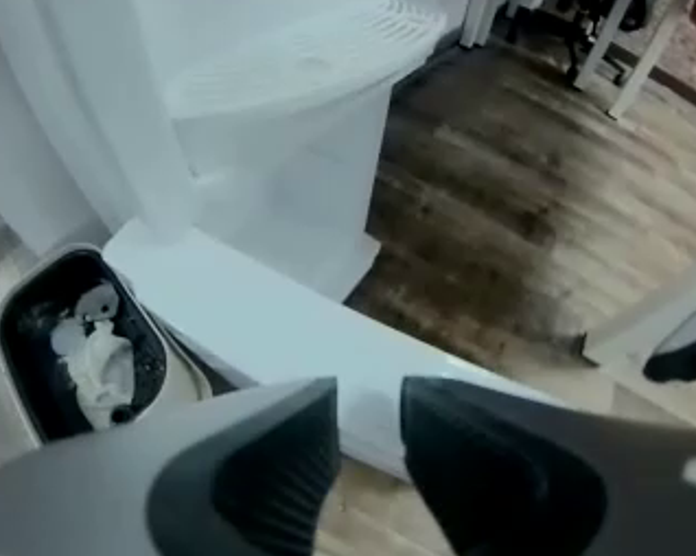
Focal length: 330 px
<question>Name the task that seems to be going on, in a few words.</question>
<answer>Unclear, possibly putting trash in a bin.</answer>
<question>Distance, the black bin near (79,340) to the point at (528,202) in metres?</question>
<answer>0.940 m</answer>
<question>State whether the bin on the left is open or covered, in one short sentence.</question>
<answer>The bin is open at the top.</answer>
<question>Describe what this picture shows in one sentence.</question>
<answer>A two-fingered gripper points down at white furniture on a wood-look floor, with a bin holding some crumpled white items at the left and desk or chair legs in the background.</answer>
